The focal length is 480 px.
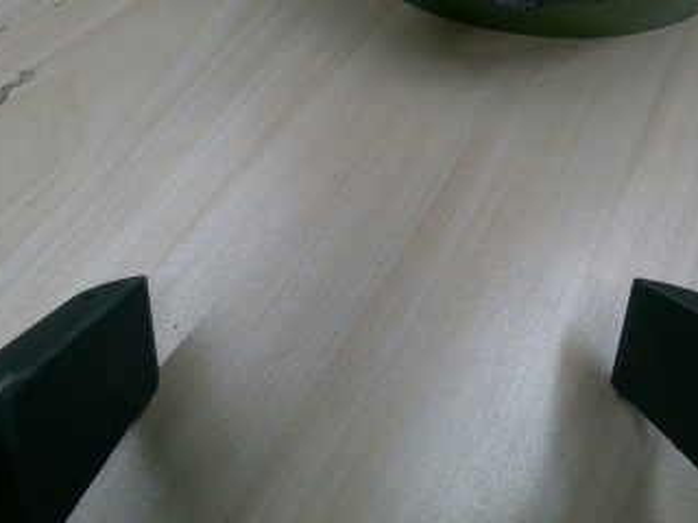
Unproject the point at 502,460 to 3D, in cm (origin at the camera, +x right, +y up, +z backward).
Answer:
(2.9, -3.8, -9.0)

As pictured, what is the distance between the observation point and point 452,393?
9.6cm

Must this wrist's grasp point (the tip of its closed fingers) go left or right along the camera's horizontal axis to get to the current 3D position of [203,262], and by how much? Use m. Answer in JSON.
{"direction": "left", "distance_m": 0.041}

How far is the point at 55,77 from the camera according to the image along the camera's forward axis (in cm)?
13.4

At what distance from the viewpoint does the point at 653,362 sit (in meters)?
0.08

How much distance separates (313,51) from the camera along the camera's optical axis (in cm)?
14.0

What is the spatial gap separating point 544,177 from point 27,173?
5.18 inches

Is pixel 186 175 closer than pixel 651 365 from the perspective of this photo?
No

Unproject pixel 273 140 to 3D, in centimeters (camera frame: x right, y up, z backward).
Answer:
(-2.0, 3.2, -12.5)

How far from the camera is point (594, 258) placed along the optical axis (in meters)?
0.11

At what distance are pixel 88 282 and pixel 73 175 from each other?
0.03 m

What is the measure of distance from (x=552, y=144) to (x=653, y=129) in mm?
29

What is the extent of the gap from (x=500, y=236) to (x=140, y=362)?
0.08 meters

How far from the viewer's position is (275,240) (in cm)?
11.1

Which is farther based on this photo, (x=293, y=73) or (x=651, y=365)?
(x=293, y=73)

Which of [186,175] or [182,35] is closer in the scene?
[186,175]

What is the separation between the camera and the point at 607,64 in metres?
0.14

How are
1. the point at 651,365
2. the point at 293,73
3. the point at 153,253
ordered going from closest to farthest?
the point at 651,365 < the point at 153,253 < the point at 293,73

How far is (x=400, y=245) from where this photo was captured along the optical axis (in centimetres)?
11.1

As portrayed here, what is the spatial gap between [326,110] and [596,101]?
76 mm

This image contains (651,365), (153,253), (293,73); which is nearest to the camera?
(651,365)

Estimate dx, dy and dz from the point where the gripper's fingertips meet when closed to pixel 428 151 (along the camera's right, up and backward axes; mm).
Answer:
(13, 36, -10)

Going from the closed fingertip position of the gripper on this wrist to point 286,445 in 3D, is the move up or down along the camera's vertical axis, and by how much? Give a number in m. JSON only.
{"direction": "down", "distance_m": 0.028}

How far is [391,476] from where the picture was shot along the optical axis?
8.9 centimetres

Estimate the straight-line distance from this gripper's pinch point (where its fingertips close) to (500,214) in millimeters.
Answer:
34

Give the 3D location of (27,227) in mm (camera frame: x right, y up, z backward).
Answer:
(-77, 8, -112)

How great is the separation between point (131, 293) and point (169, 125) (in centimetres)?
6.9
